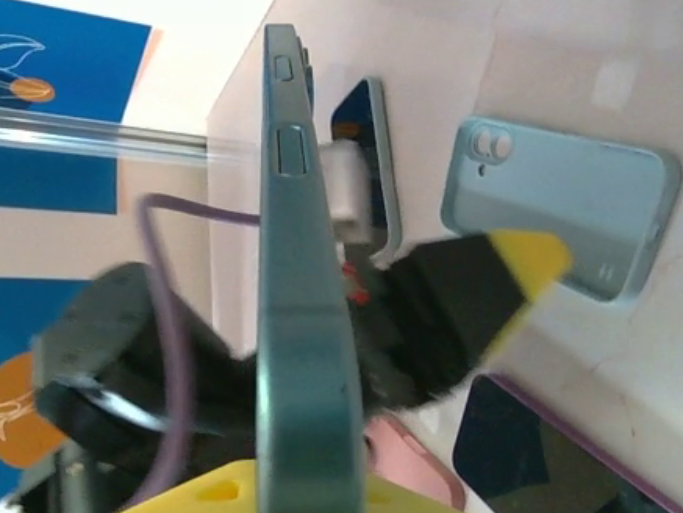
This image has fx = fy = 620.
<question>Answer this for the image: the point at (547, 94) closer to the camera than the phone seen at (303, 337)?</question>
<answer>No</answer>
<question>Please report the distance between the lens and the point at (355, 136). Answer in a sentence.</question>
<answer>From where the picture was taken, the point at (355, 136) is about 52 cm away.</answer>
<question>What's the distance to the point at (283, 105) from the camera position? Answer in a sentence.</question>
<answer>The camera is separated from the point at (283, 105) by 11 cm.</answer>
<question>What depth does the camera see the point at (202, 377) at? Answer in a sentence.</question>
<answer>The point at (202, 377) is at a depth of 24 cm.</answer>
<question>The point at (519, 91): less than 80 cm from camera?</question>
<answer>Yes</answer>
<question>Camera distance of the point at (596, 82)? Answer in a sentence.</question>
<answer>The point at (596, 82) appears at a camera distance of 32 cm.</answer>
